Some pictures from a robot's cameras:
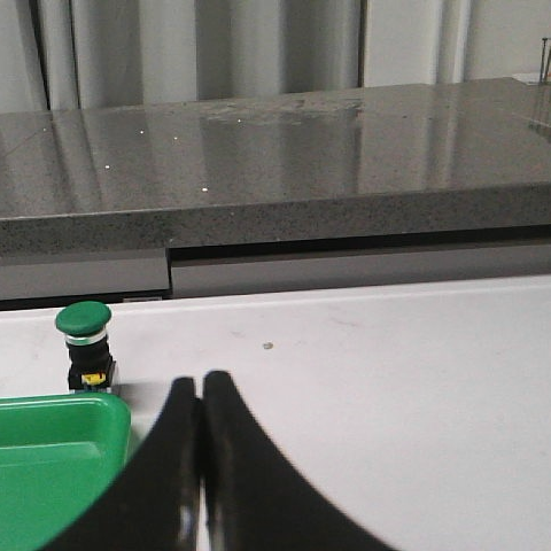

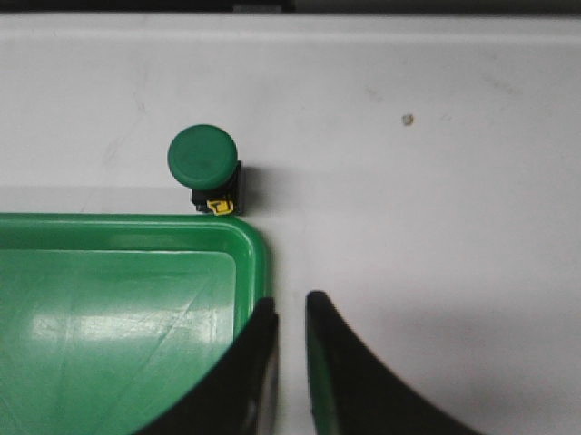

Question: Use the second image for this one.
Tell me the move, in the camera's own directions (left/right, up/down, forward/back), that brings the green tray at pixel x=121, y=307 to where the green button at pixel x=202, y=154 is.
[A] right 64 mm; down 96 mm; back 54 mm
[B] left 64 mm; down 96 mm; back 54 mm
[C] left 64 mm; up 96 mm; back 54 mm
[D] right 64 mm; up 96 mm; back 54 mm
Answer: D

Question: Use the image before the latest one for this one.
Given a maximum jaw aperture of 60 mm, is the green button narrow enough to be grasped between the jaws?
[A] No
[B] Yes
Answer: B

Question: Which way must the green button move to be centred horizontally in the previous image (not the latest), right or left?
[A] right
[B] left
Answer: A

